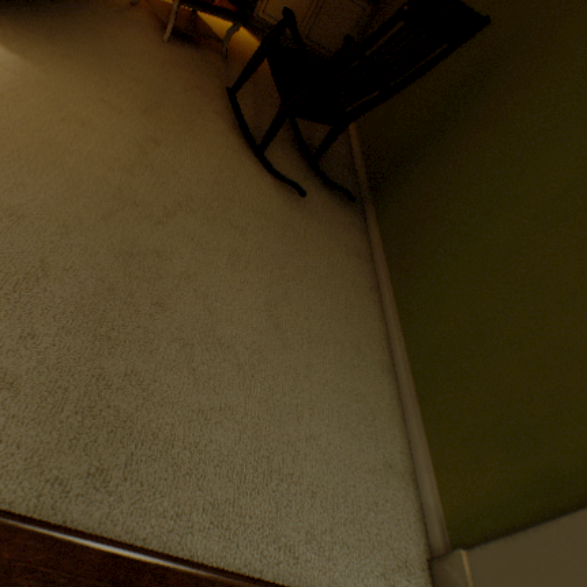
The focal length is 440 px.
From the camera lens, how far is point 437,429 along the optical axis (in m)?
1.64

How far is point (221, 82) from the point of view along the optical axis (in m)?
3.36

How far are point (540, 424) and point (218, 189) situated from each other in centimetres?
172

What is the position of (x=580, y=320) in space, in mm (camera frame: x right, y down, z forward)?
(802, 81, 1353)

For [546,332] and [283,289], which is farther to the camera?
[283,289]

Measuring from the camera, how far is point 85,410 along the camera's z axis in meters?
1.13

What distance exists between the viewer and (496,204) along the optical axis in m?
1.89

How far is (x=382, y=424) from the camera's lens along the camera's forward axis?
1726 mm

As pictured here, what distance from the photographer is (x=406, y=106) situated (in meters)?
3.13

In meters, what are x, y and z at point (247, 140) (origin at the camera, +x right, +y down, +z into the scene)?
(-0.31, -0.96, 2.77)

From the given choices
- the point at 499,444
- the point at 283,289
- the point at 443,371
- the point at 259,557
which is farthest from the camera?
the point at 283,289

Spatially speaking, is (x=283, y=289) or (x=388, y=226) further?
(x=388, y=226)

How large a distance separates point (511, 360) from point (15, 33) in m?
2.92

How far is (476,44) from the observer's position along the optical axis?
2608 mm

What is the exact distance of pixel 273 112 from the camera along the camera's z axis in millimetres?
3473

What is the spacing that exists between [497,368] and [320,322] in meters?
0.71

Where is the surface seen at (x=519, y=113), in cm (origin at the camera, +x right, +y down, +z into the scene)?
(93, -75, 200)

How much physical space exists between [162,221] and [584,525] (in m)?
1.70

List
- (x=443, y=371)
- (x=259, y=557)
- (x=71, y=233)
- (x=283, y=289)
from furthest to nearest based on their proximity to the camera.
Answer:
(x=283, y=289) > (x=443, y=371) > (x=71, y=233) > (x=259, y=557)

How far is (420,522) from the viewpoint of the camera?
1.50m

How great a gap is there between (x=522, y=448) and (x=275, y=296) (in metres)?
1.04

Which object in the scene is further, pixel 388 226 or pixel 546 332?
pixel 388 226

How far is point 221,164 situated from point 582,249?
5.77ft
